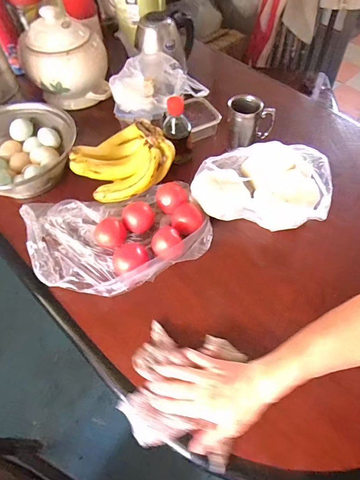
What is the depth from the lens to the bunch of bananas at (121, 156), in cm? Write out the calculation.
Edges: (77, 175), (168, 139)
True span across the view ~ 19.2 cm
Span in pixels = sqrt((168 - 77)**2 + (175 - 139)**2) = 98 px
Focal length ~ 320 px
Distance = focal length * true span / span in pixels = 320 * 19.2 / 98 = 62.7 cm
